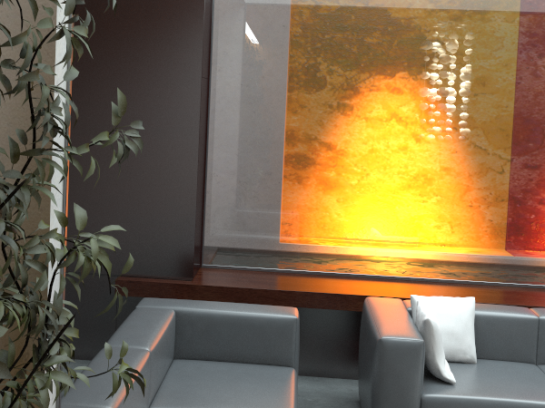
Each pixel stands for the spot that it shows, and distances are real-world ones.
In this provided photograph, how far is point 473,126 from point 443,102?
27 cm

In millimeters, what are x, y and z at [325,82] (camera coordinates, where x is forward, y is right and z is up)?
(5777, 381, 872)

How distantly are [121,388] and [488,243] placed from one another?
135 inches

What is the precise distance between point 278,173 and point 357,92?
817 millimetres

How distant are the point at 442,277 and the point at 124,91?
2620 mm

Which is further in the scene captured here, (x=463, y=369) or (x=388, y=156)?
(x=388, y=156)

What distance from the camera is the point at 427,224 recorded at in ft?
19.3

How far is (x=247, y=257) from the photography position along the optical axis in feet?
19.5

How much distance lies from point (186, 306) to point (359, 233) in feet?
5.86

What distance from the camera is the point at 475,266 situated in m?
5.90

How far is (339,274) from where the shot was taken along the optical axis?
5.92 m

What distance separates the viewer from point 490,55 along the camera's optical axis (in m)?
5.72

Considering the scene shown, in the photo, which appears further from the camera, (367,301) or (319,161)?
(319,161)

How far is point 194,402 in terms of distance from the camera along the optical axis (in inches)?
152

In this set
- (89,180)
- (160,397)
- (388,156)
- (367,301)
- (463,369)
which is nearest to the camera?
(160,397)

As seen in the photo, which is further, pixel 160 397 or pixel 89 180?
pixel 89 180

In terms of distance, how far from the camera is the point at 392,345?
13.7 feet

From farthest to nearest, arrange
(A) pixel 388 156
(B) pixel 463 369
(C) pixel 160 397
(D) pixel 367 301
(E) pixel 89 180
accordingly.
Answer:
(A) pixel 388 156, (E) pixel 89 180, (D) pixel 367 301, (B) pixel 463 369, (C) pixel 160 397

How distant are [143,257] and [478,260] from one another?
93.5 inches

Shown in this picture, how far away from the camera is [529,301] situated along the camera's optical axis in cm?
546

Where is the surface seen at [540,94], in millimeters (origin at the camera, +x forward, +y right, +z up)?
(5740, 1882, 773)

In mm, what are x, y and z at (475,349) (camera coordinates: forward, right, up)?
(4731, 1151, -825)

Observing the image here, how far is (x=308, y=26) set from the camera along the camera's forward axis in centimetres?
573
